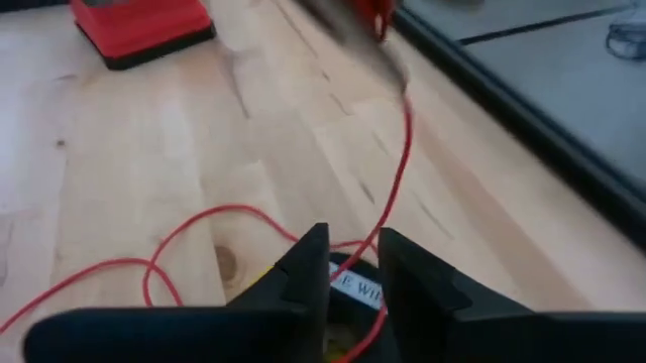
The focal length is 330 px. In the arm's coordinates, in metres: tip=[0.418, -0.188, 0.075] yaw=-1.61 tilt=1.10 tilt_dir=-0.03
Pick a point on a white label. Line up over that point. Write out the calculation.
White label: pixel (359, 287)
Spot straight below the gripper: (351, 289)
Error right in the picture ≈ 0.004 m
Error up in the picture ≈ 0.000 m
Picture right, in the arm's axes = (cos(yaw), sin(yaw)) = (cos(-1.61), sin(-1.61)) = (-0.039, -0.999)
Picture up, in the arm's axes = (-sin(yaw), cos(yaw)) = (0.999, -0.039)
Move = error right × picture right + error up × picture up = 0.004 × (-0.039, -0.999) + 0.000 × (0.999, -0.039) = (0.000, -0.004) m
New position = tip + move = (0.418, -0.188) + (0.000, -0.004) = (0.418, -0.192) m
Distance to move = √(0.000² + (-0.004)²) = 0.004 m
Already lined up (within 0.02 m)? 0.004 < 0.02, so yes
